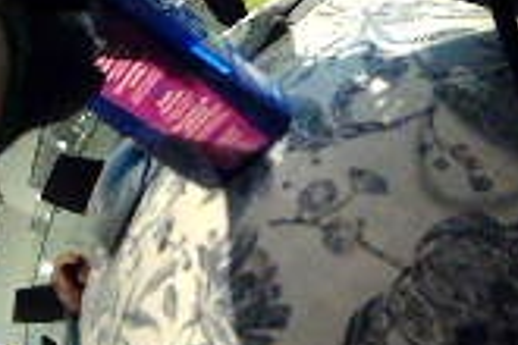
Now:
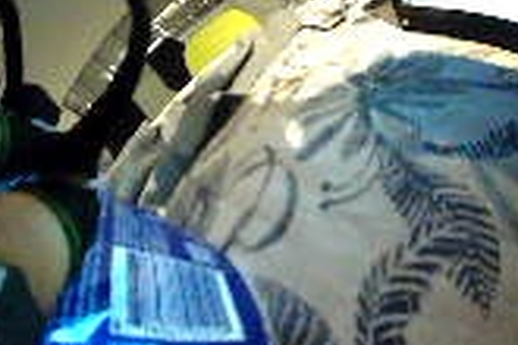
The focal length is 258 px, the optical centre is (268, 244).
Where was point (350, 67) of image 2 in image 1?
[367, 7]
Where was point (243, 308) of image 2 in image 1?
[278, 99]
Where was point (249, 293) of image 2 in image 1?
[283, 100]
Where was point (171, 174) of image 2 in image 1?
hidden
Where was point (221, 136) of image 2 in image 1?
[277, 43]
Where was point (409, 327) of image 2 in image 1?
[359, 99]
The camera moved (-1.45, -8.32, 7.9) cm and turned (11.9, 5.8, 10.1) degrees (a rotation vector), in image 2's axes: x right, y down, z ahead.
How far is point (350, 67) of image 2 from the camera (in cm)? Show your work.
In image 1: (367, 7)
Lens distortion: too large to triangulate
Depth by eye ≈ 13.2 cm
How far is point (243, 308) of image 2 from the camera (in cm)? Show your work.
In image 1: (278, 99)
Lens distortion: too large to triangulate
Depth by eye ≈ 8.9 cm
